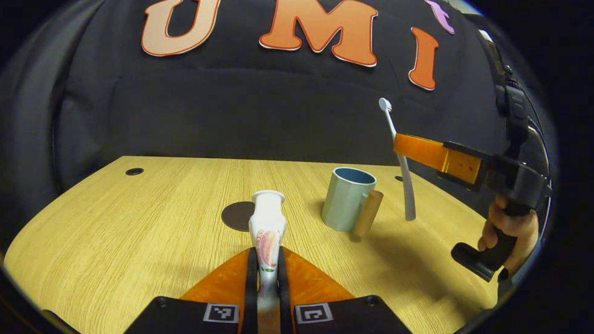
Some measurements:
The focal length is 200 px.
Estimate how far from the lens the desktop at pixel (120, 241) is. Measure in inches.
7.7 inches

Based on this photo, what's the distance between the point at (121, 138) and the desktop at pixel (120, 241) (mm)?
526 millimetres

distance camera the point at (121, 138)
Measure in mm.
487 millimetres

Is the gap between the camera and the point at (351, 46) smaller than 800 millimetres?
yep

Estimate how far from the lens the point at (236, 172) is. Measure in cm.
54.9 centimetres

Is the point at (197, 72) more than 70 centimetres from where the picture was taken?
nope

